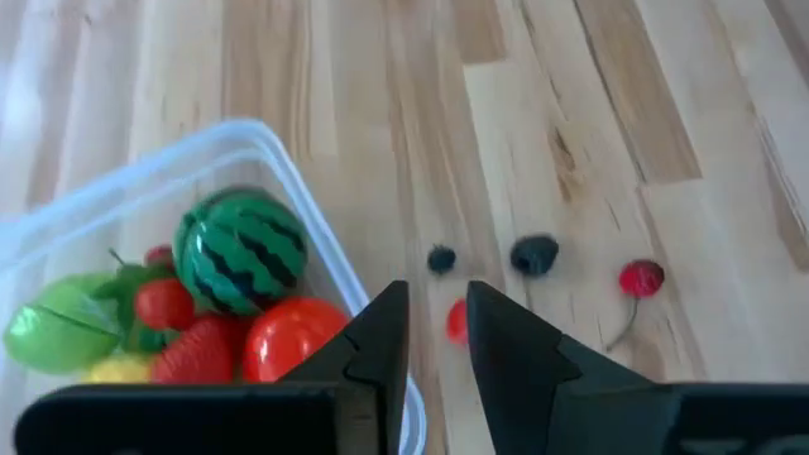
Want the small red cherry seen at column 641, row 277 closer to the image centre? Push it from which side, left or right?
Right
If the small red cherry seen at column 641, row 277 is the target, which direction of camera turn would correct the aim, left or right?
Right
